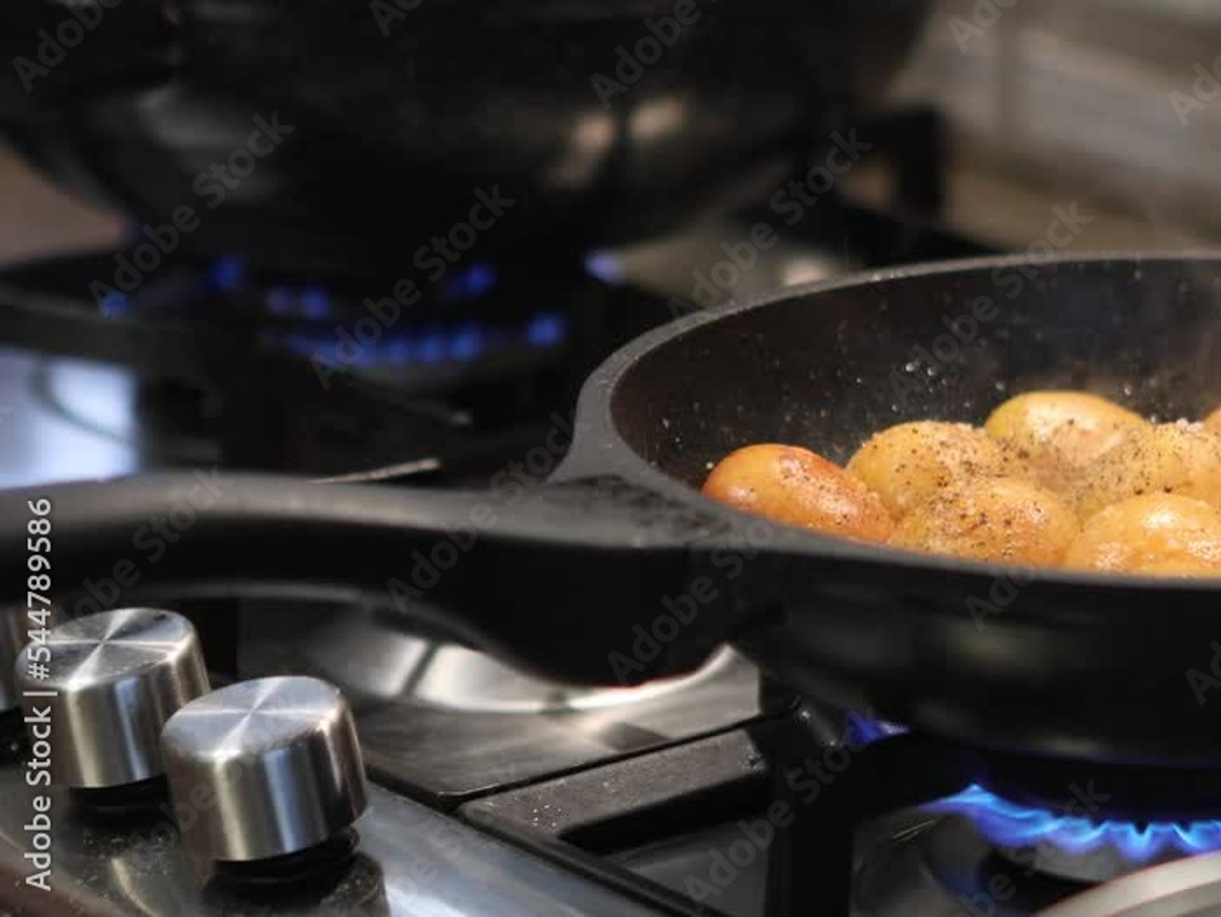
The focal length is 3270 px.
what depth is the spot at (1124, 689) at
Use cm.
Roughly 61.3 centimeters from the viewpoint.
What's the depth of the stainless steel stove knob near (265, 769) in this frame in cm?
I'd say 67.1 centimeters.
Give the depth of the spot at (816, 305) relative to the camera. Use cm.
Depth: 78.9 centimeters.
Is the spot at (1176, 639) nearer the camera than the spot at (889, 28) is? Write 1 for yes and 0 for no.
1
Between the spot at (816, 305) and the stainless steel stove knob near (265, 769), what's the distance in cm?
About 19.1 centimeters, straight-line.
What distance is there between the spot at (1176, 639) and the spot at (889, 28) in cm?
I get 42.5 centimeters.
